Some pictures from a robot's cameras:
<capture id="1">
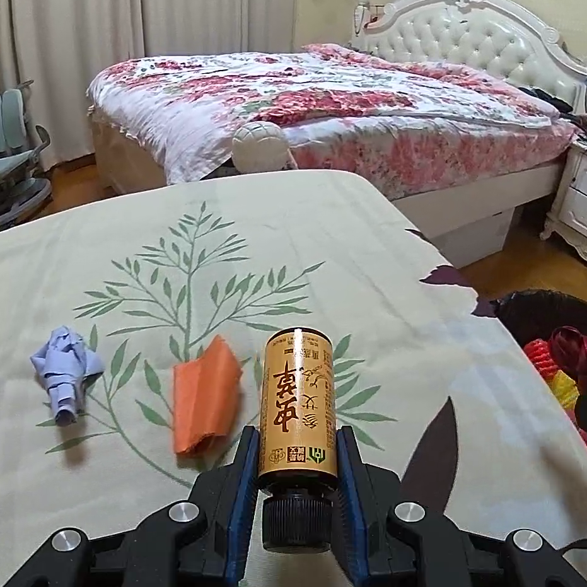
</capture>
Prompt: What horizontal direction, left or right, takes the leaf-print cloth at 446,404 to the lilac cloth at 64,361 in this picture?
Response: Left.

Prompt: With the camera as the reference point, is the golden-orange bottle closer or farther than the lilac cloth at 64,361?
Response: Closer.

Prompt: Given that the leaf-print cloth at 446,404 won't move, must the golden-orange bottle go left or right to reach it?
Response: Right.

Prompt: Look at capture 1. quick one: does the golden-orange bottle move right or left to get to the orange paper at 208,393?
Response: Left.

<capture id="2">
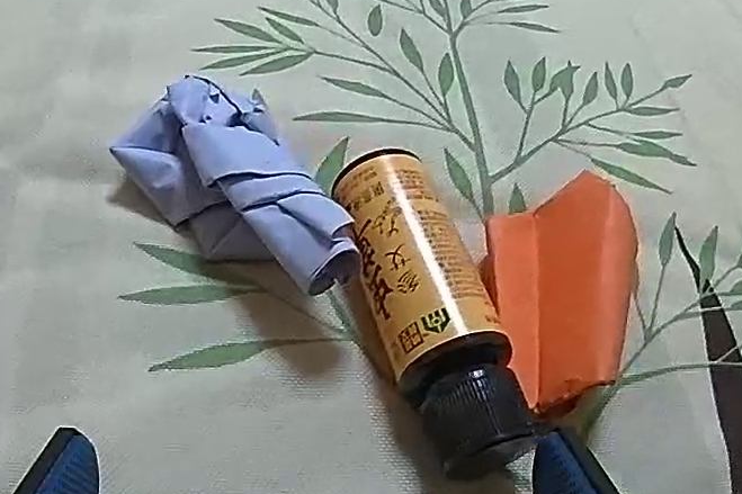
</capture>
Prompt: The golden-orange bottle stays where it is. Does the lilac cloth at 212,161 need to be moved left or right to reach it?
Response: Right.

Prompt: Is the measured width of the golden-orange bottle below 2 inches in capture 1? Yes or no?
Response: Yes.

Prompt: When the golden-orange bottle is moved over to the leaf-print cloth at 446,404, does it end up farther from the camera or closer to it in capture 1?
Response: Farther.

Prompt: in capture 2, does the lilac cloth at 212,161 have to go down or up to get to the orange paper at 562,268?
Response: Down.

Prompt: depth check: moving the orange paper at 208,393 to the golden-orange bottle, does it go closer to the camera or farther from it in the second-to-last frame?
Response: Closer.

